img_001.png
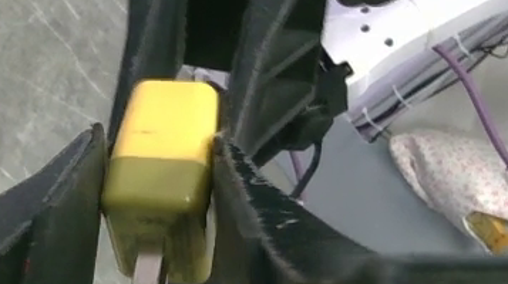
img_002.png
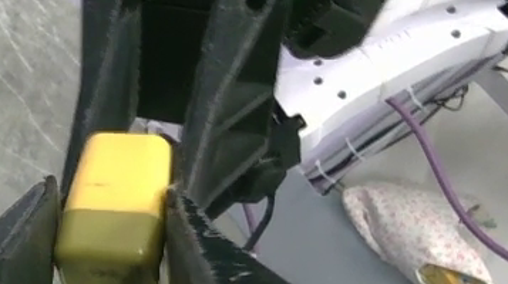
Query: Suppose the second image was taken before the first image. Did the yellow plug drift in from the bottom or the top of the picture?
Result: the bottom
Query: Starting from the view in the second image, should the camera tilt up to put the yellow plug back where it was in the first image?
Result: no
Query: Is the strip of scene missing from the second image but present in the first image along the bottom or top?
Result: bottom
